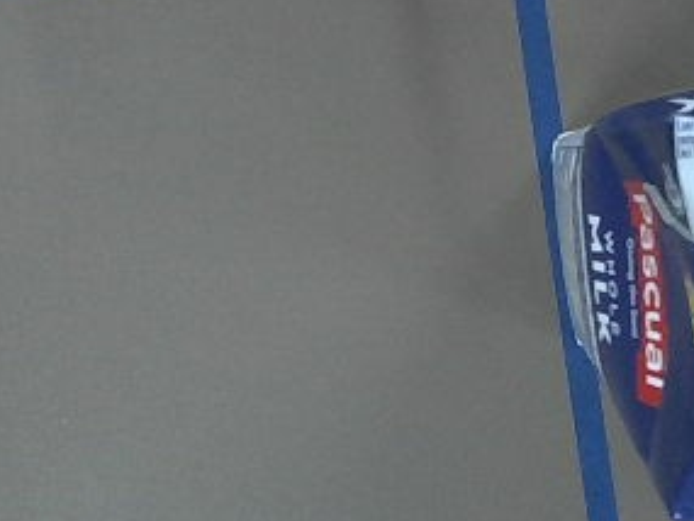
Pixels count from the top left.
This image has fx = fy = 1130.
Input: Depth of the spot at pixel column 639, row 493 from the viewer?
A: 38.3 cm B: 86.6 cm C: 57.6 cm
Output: A: 38.3 cm
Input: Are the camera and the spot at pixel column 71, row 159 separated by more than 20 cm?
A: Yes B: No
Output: A: Yes
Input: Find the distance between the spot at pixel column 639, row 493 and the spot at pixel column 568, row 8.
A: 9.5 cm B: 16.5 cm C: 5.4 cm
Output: B: 16.5 cm
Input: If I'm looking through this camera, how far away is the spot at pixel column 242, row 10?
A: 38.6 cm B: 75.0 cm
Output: A: 38.6 cm
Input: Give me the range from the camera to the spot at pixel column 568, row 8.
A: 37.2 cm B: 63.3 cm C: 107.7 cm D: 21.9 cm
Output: A: 37.2 cm
